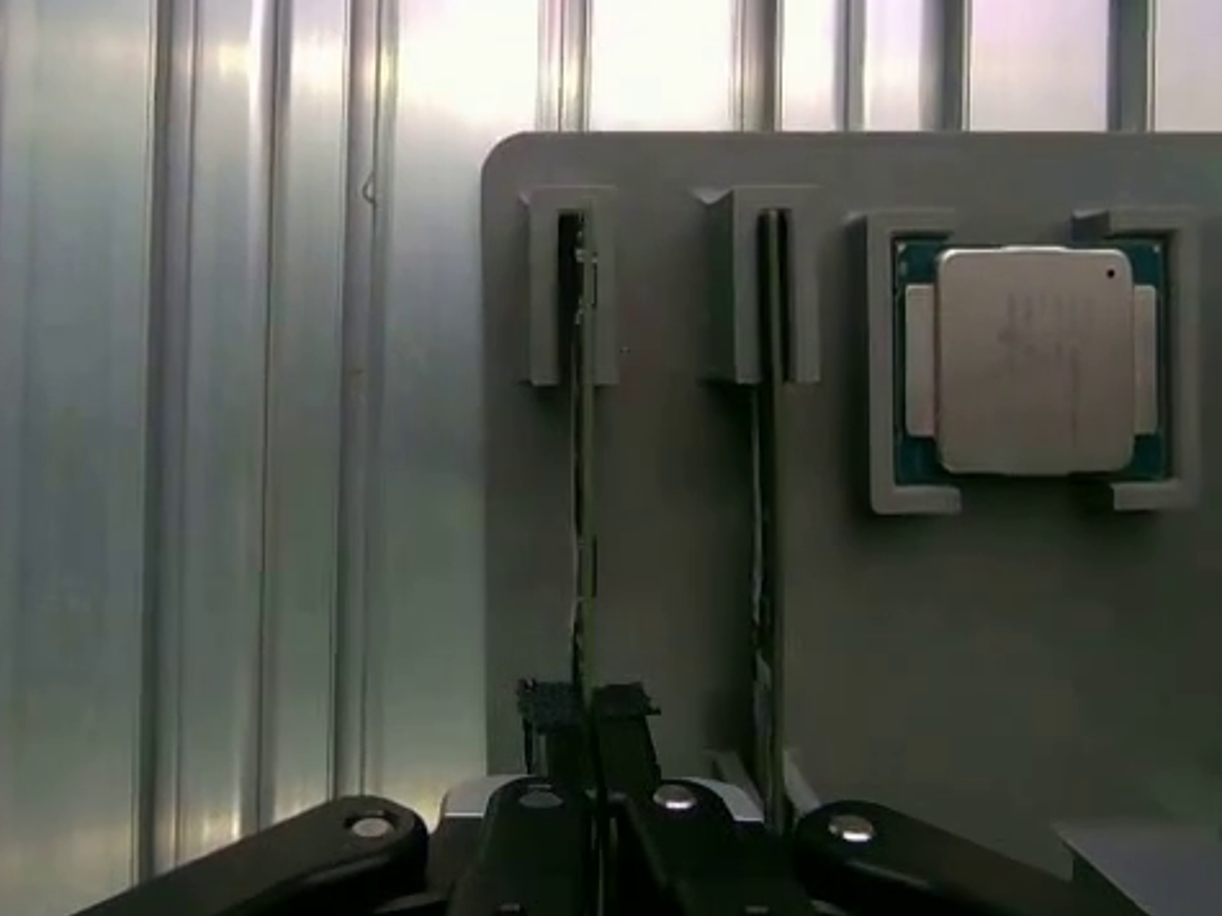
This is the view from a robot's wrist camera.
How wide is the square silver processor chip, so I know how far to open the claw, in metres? 0.038 metres
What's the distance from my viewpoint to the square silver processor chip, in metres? 0.190 metres
